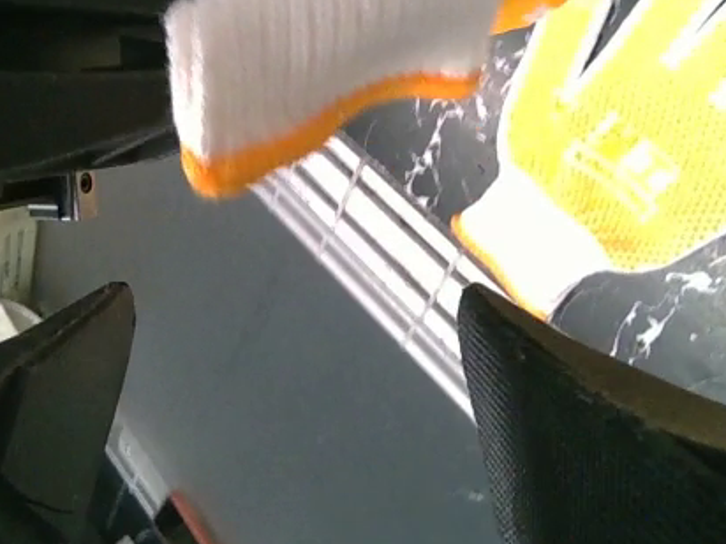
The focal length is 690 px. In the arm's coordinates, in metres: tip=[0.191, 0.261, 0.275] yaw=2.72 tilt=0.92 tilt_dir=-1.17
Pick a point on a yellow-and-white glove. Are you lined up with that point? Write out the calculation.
Yellow-and-white glove: at (651, 145)
Going straight down, the gripper lands at: (672, 136)
Gap right in the image ≈ -0.009 m
Gap up in the image ≈ -0.005 m
Image right, in the arm's axes = (cos(yaw), sin(yaw)) = (cos(2.72), sin(2.72)) = (-0.912, 0.409)
Image up, in the arm's axes = (-sin(yaw), cos(yaw)) = (-0.409, -0.912)
Move = gap right × image right + gap up × image up = -0.009 × (-0.912, 0.409) + (-0.005) × (-0.409, -0.912) = (0.010, 0.001) m
Target = tip + move = (0.191, 0.261) + (0.010, 0.001) = (0.201, 0.262) m
Length of the move = √(0.010² + 0.001²) = 0.010 m
Lined up (within 0.02 m)? 0.010 < 0.02, so yes
